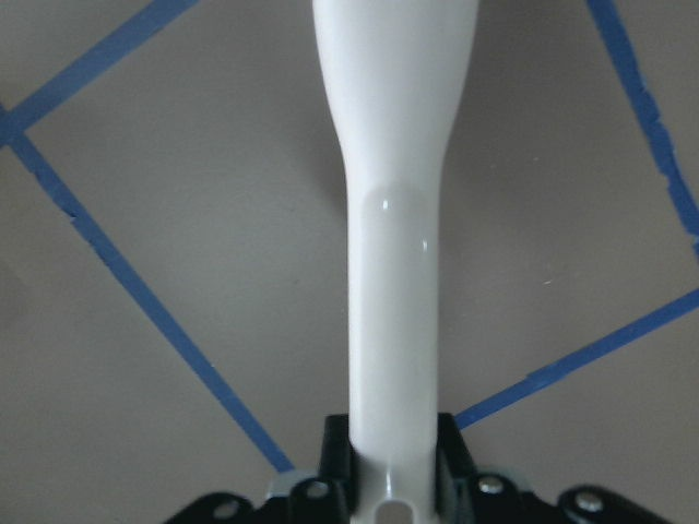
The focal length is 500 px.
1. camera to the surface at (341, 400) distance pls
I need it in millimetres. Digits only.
263
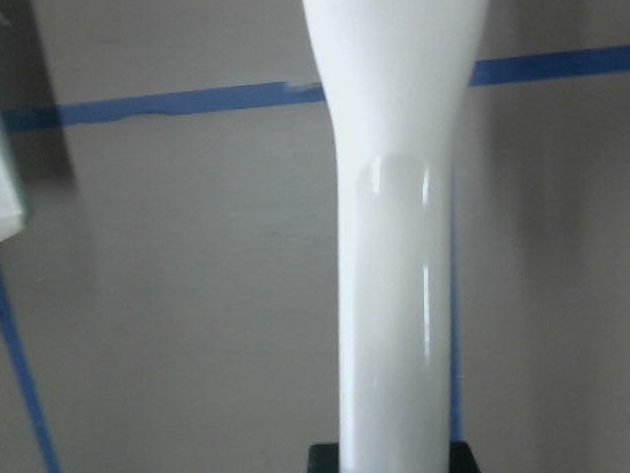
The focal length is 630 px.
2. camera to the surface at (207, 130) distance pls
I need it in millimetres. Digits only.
289
